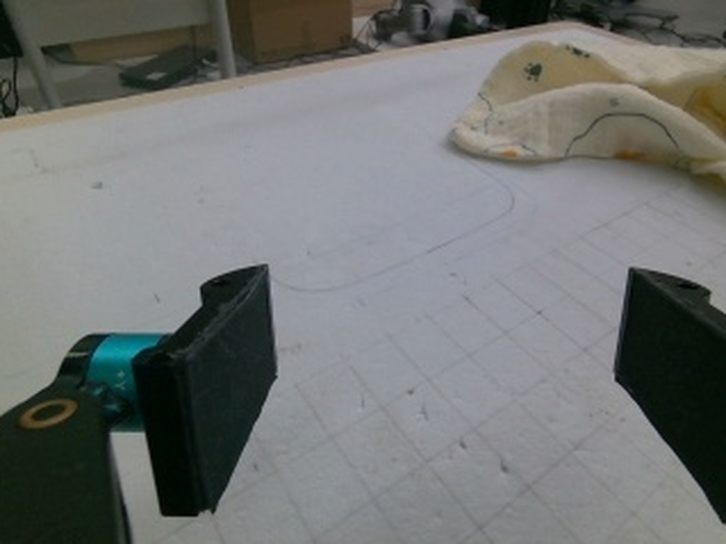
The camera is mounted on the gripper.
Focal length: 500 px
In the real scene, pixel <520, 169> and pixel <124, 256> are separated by 21.6 cm, point to point.
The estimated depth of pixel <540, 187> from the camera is 27.5 cm.
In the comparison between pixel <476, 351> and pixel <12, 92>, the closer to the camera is pixel <476, 351>.
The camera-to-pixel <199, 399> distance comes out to 7.1 cm.
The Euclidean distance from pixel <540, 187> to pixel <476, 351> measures 13.3 cm.
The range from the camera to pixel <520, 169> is 28.9 cm.
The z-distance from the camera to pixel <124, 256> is 22.7 cm.
